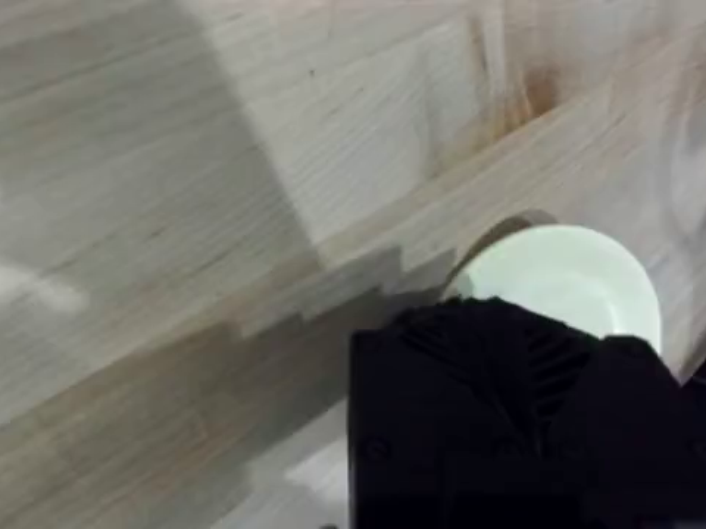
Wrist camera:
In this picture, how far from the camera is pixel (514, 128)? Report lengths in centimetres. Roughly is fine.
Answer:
about 20 centimetres
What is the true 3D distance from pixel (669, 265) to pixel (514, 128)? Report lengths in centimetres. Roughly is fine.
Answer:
about 24 centimetres
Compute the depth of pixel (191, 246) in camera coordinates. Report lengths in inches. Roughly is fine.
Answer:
about 5 inches
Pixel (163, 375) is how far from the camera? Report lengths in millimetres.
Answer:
about 138 millimetres
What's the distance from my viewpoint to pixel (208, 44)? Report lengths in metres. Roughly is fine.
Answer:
about 0.12 metres
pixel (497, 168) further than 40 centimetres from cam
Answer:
no
